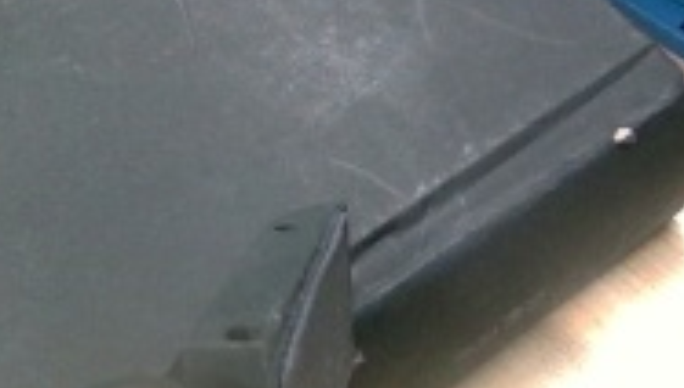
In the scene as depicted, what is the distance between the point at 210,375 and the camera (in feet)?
0.23

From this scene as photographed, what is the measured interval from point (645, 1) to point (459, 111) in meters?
0.08

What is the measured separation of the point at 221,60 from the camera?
132 millimetres

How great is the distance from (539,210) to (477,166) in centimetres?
1.0

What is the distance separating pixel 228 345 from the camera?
7.0 cm

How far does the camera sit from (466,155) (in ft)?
0.36

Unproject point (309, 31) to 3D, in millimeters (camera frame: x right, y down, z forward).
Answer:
(-5, -27, 133)

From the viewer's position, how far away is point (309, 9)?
137 mm

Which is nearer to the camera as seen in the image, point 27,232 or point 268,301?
point 268,301

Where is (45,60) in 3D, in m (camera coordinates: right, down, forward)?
(-0.048, -0.022, 0.140)

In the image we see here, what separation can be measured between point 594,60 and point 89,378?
0.270 ft

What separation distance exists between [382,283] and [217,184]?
0.099 ft

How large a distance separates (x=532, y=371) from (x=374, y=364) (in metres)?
0.05

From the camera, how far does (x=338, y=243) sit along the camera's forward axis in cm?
9.0

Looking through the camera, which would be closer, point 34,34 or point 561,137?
point 561,137

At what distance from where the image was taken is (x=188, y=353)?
0.07 m

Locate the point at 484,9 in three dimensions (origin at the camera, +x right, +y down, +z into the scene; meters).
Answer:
(0.024, -0.030, 0.129)

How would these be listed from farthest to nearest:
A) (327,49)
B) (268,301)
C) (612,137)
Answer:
1. (327,49)
2. (612,137)
3. (268,301)

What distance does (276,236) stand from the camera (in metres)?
0.09

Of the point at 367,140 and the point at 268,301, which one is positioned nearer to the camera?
the point at 268,301

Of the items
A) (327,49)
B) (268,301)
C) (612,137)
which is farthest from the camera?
(327,49)

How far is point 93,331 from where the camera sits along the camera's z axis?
103 millimetres

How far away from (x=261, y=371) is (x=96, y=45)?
88 millimetres
